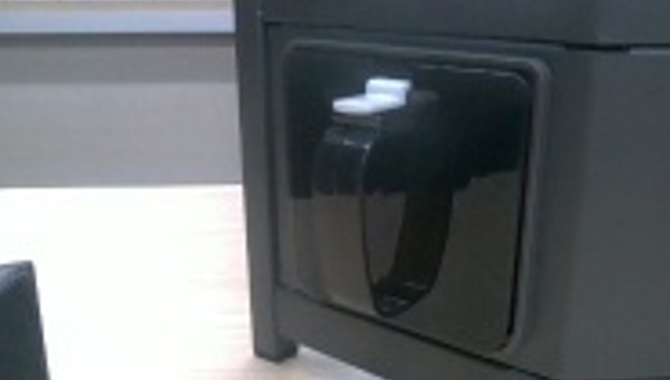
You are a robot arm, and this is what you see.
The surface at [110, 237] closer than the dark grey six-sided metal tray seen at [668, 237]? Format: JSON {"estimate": false}
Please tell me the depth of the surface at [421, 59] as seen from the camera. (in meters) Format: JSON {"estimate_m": 0.216}
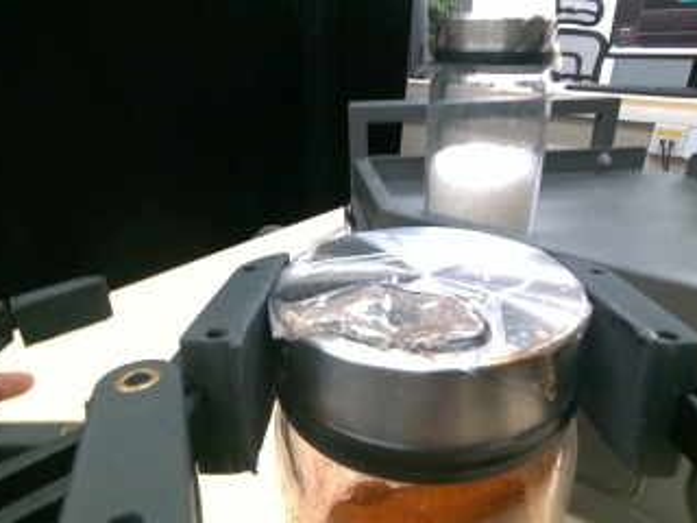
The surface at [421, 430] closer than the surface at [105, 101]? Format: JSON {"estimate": true}
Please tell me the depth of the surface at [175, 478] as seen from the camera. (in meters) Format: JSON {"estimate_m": 0.052}
